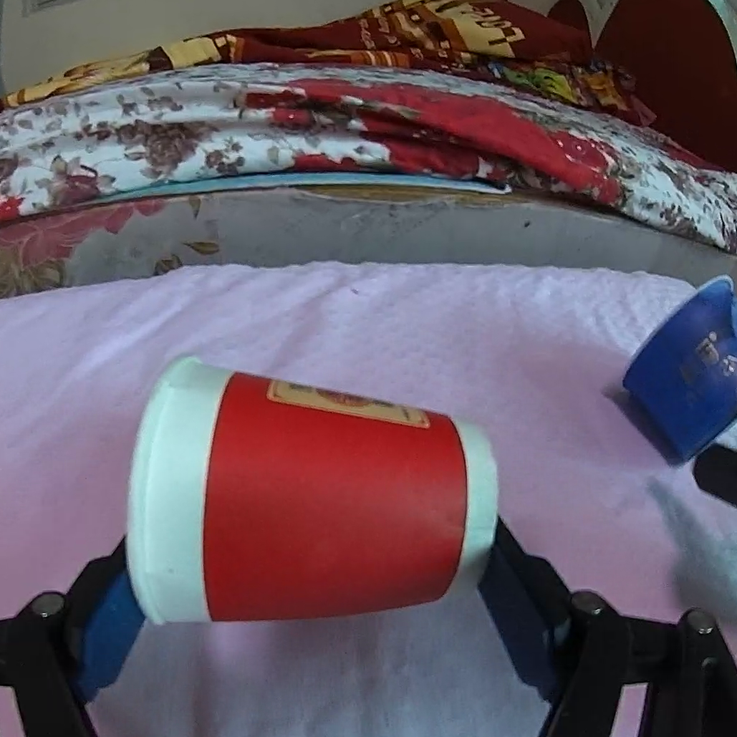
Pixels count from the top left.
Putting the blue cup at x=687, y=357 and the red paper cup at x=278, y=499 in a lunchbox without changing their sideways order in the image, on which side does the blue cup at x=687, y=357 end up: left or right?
Right
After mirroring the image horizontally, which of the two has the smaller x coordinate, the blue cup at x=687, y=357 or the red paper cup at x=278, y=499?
The blue cup
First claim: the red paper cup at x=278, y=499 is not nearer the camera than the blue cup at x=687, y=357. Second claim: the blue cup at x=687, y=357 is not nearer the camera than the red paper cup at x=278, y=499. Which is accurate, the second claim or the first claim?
The second claim
